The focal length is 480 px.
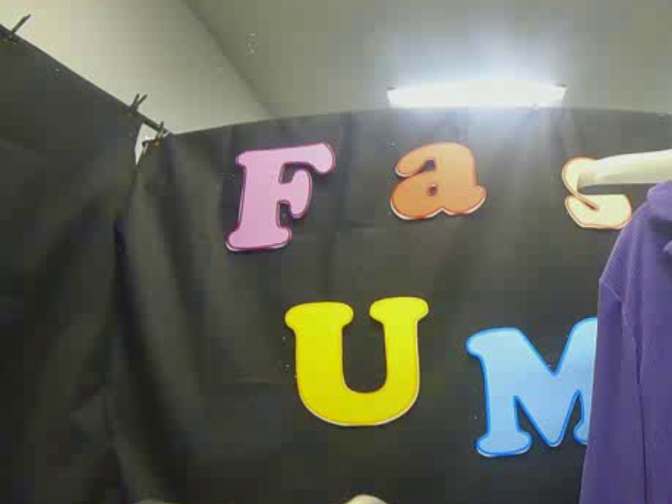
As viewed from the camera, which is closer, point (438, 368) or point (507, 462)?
point (507, 462)

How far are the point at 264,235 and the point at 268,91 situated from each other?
7.376 ft

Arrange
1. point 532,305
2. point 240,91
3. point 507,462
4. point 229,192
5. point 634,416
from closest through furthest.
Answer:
point 634,416 < point 507,462 < point 532,305 < point 229,192 < point 240,91

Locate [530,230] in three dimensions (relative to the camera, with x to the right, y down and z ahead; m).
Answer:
(0.444, -0.064, 1.045)

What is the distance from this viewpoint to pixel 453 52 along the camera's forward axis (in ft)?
8.656

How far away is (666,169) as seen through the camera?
465 mm

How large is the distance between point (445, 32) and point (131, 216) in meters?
2.120

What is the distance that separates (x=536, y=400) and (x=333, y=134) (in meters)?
0.941

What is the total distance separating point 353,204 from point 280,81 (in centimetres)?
214.5

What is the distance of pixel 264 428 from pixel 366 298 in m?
0.411

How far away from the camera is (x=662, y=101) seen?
2703mm

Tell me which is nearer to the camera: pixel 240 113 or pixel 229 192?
pixel 229 192

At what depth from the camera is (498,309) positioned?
997 mm

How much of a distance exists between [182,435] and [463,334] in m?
0.698

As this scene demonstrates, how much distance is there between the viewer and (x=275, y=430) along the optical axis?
996 millimetres

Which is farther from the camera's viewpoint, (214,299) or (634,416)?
(214,299)

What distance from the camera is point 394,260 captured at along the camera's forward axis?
1122mm

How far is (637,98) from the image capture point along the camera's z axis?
2751 mm

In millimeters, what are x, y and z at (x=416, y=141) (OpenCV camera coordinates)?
(197, -341, 1248)

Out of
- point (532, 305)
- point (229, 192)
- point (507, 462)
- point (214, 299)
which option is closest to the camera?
point (507, 462)

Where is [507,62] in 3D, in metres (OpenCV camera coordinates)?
(0.947, -1.398, 2.669)

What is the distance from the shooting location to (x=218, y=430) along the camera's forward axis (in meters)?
0.999

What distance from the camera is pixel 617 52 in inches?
92.17
